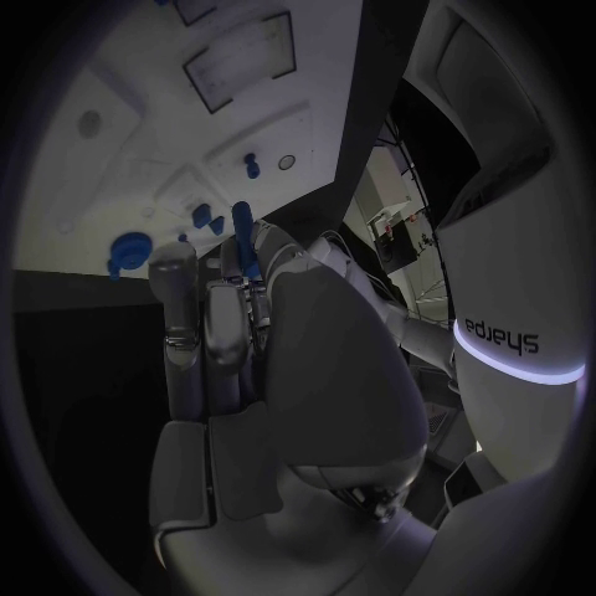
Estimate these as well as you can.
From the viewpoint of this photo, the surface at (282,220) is 33 cm away.
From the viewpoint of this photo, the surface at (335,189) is 30 cm away.
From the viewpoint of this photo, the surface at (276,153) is 16 cm away.
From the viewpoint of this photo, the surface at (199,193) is 16 cm away.
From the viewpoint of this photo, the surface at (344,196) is 35 cm away.
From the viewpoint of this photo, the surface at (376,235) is 132 cm away.
